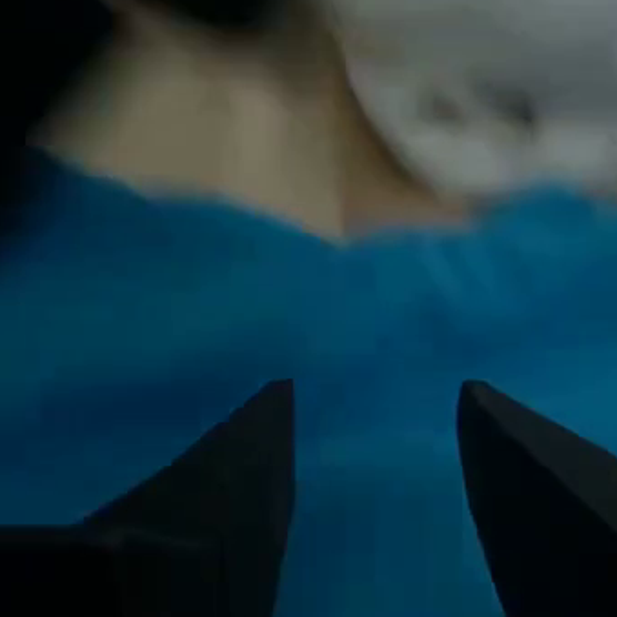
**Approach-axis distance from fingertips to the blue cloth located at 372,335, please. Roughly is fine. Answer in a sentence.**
Along the gripper's pointing direction, the blue cloth located at 372,335 lies ahead of the fingertips by 0.07 m.

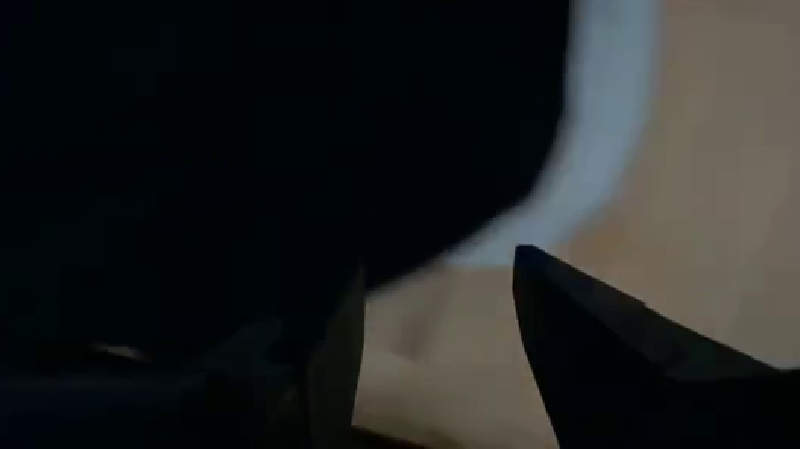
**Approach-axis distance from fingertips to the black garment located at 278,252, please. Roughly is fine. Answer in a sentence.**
Along the gripper's pointing direction, the black garment located at 278,252 lies ahead of the fingertips by 0.11 m.

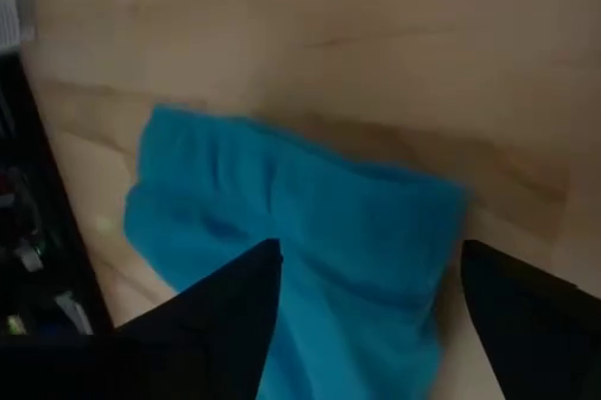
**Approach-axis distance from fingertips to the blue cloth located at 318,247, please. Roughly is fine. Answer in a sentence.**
Along the gripper's pointing direction, the blue cloth located at 318,247 lies ahead of the fingertips by 0.03 m.

